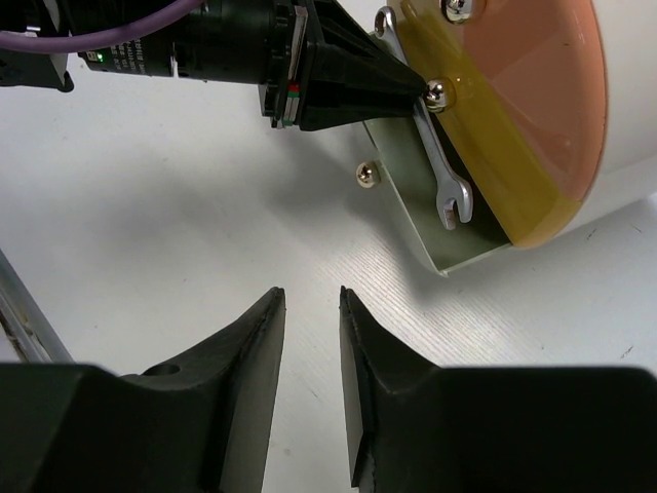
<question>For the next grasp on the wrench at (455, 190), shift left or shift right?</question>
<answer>right</answer>
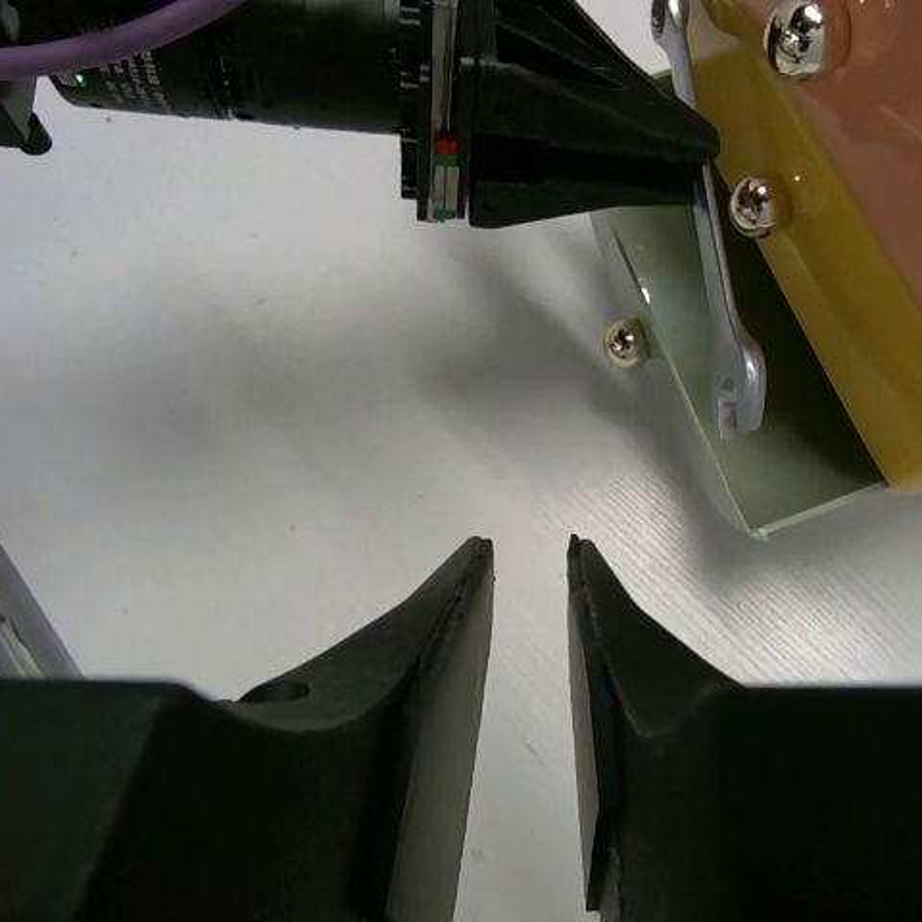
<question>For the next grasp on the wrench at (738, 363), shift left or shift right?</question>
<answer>right</answer>
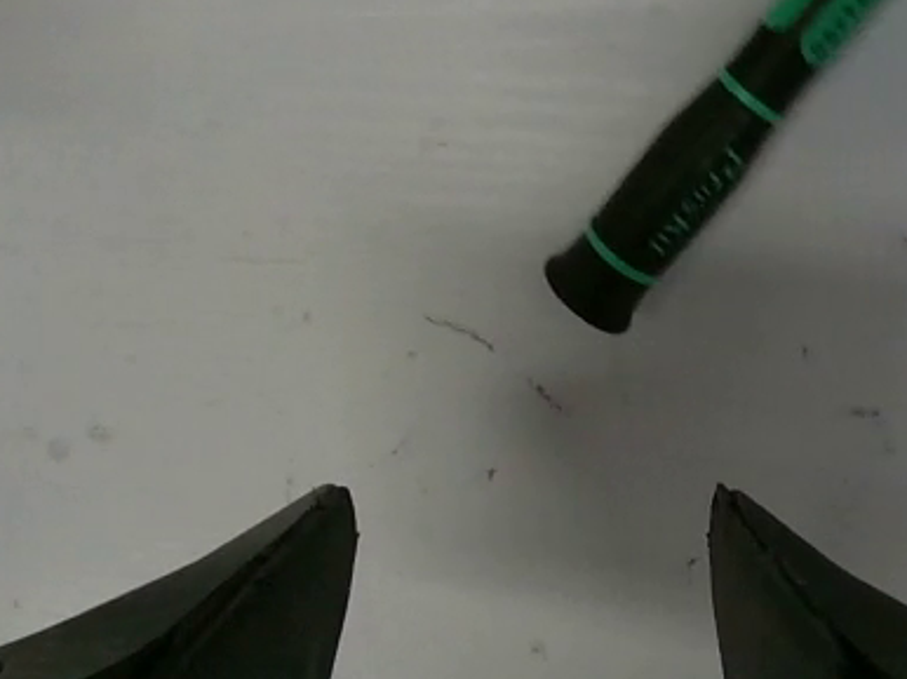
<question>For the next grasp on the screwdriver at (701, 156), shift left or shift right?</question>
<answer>right</answer>
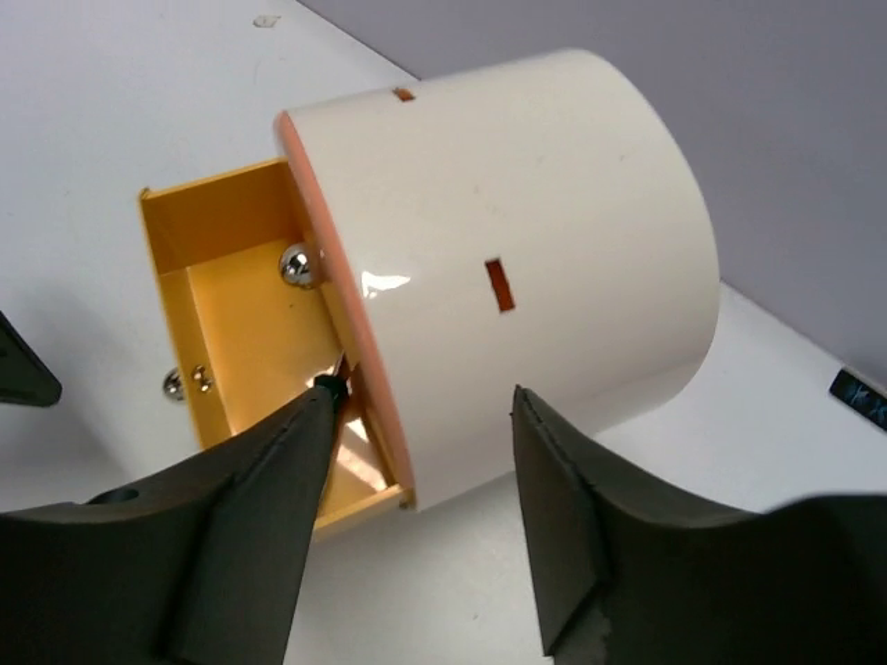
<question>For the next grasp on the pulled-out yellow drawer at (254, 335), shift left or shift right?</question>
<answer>left</answer>
